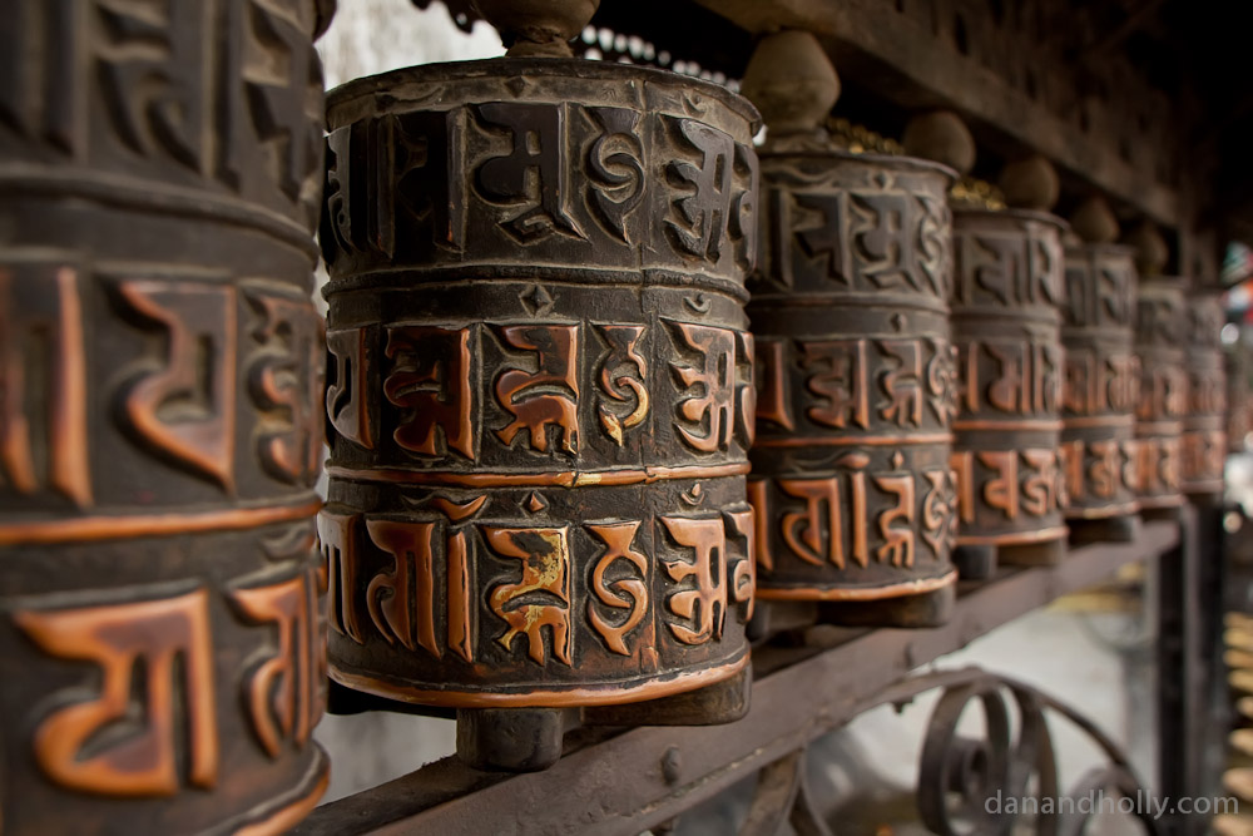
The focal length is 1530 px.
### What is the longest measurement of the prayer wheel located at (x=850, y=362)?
35.9 centimetres.

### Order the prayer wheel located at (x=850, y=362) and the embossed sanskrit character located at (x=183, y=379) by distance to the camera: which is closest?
The embossed sanskrit character.

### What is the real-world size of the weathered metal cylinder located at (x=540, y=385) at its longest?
29.8 centimetres.

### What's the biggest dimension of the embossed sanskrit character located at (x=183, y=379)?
6.9 centimetres.

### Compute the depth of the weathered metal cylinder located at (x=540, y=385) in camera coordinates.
69.4 centimetres.

